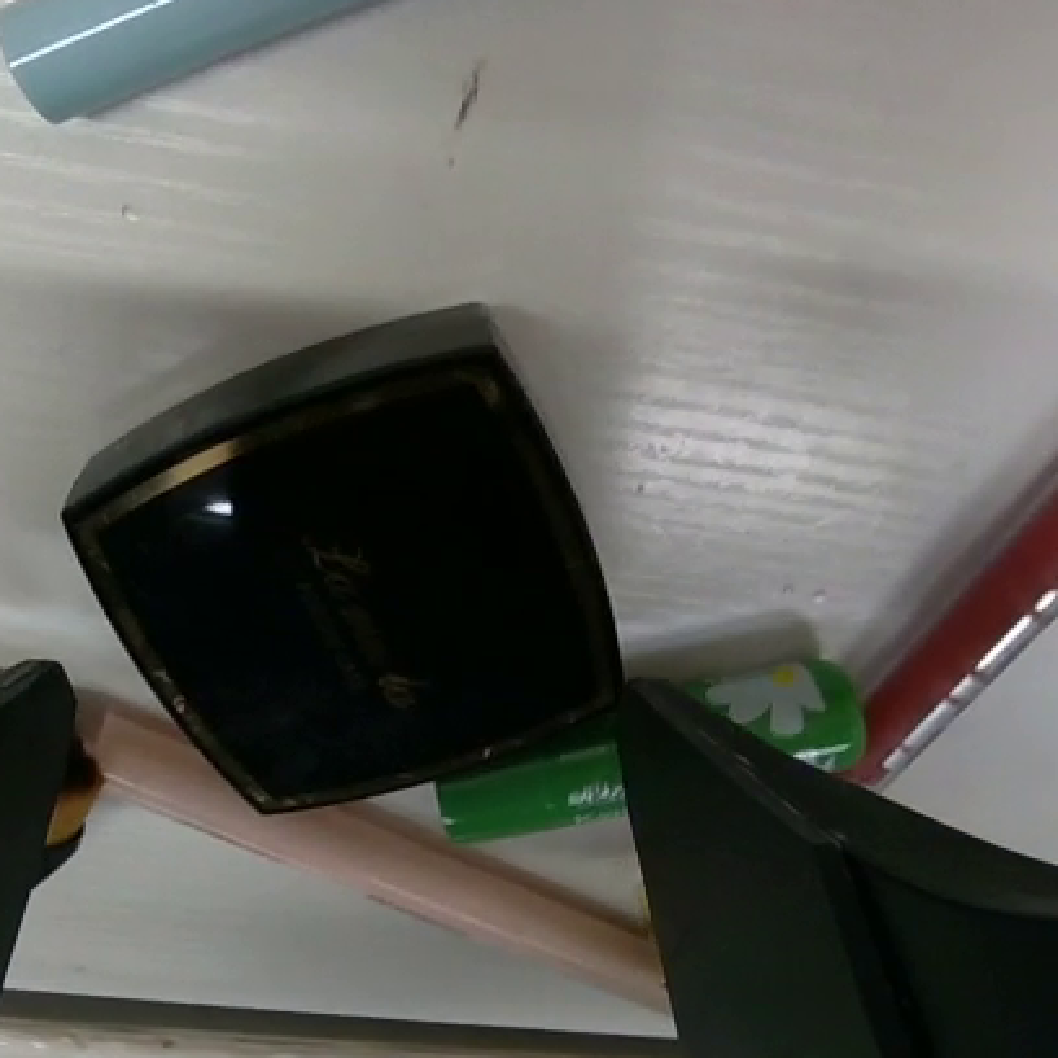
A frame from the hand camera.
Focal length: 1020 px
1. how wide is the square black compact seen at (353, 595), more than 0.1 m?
no
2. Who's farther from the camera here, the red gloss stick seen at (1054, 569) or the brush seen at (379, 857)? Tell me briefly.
That's the brush.
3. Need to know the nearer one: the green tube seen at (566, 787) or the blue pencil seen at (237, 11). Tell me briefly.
The blue pencil sits closer.
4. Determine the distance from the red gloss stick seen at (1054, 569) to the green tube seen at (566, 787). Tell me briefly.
Roughly 0.079 m.
